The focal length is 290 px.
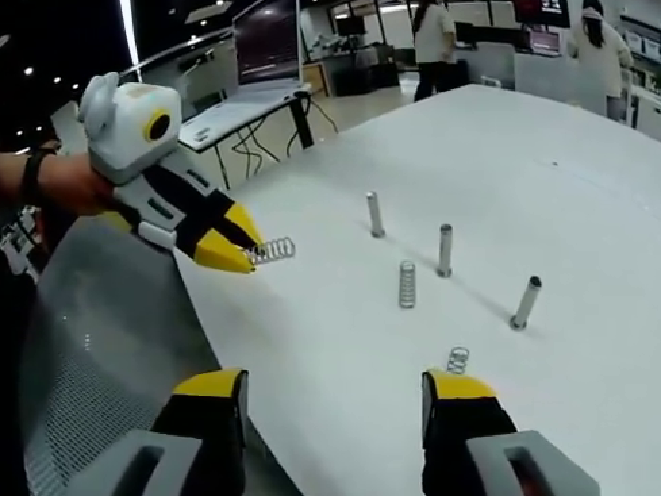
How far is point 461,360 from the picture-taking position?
20.2 centimetres

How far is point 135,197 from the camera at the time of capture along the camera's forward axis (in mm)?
180

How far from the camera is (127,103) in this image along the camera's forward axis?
0.142 meters

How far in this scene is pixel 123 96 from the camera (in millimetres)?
141

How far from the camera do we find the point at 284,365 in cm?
24.1

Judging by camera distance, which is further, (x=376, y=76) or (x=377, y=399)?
(x=376, y=76)

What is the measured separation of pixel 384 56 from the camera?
4.340 metres

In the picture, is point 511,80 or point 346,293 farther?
point 511,80

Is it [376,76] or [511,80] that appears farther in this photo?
[376,76]

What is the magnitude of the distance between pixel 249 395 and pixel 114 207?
20.0 cm

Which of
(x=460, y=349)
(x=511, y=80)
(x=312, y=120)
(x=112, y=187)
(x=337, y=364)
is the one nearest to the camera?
(x=112, y=187)

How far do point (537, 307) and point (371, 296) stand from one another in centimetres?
16.8

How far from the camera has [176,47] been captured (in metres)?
4.009

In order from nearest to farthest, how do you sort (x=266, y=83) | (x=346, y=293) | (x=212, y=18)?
(x=346, y=293)
(x=266, y=83)
(x=212, y=18)

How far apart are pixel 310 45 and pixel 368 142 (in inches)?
217.91

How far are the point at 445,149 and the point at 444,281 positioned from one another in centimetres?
33.5

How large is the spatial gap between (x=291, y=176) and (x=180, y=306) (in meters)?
0.318

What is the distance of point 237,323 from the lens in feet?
0.954

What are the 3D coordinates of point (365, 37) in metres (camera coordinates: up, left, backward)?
(4.095, -0.688, -4.432)

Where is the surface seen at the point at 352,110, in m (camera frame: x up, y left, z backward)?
(1.933, -0.305, -3.682)

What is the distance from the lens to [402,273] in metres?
0.289

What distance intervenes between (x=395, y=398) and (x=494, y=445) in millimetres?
160

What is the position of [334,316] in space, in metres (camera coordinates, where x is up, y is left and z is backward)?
(-0.066, -0.004, -0.271)
